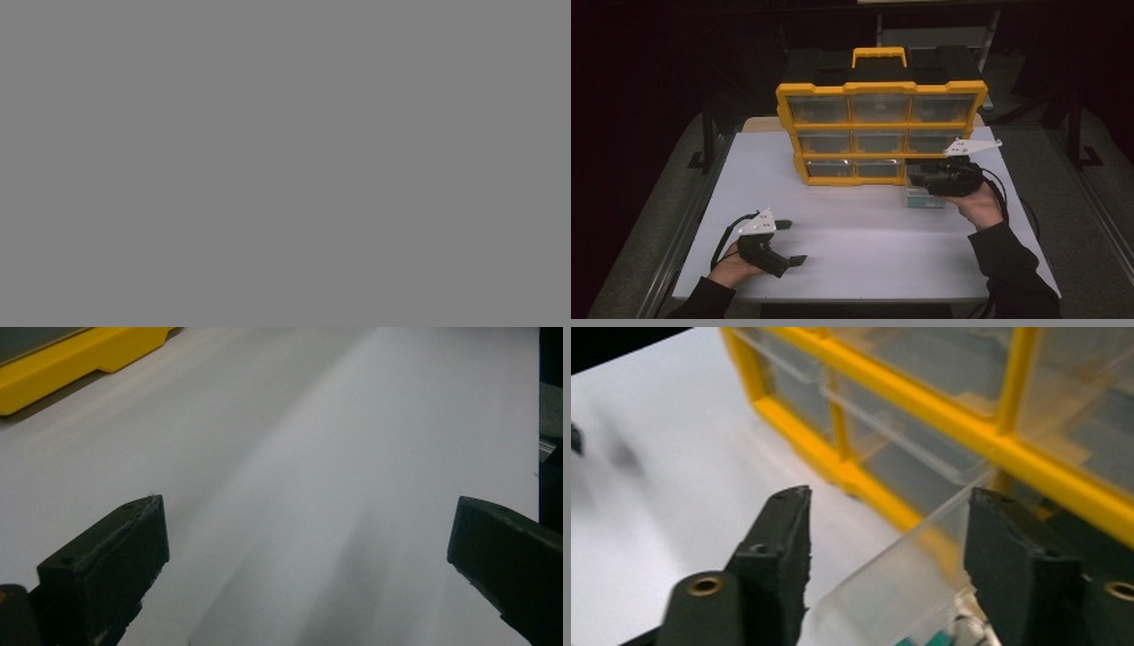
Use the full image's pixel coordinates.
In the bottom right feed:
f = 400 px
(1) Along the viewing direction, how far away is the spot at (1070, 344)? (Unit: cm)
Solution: 12.2cm
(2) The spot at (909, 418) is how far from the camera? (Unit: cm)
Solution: 19.5cm
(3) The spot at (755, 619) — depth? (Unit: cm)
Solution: 7.2cm
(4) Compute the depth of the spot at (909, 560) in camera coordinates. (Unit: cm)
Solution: 16.1cm
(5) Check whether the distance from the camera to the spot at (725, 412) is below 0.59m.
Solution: Yes
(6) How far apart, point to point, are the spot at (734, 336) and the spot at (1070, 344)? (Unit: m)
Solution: 0.263m
